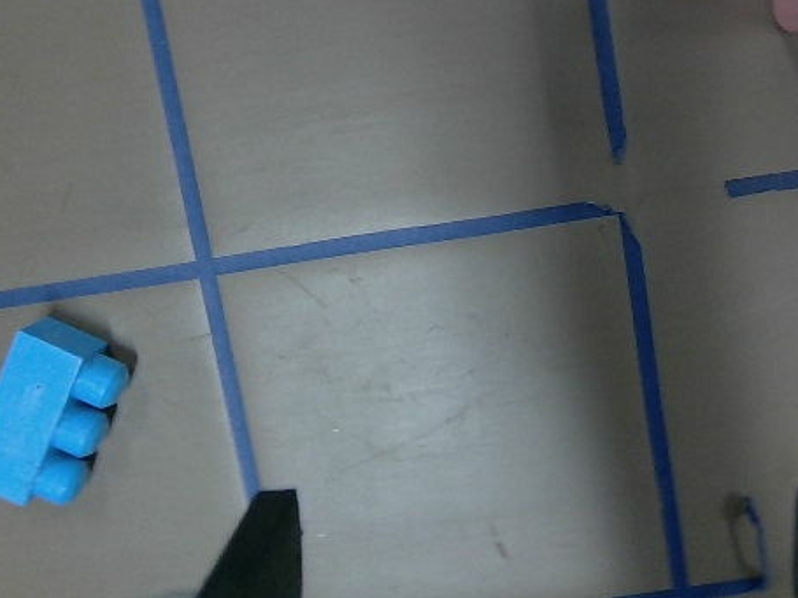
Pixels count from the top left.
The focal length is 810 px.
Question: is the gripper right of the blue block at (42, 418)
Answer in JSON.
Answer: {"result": true}

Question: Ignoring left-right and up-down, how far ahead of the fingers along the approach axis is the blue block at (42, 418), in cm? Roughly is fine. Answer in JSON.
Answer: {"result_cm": 27}

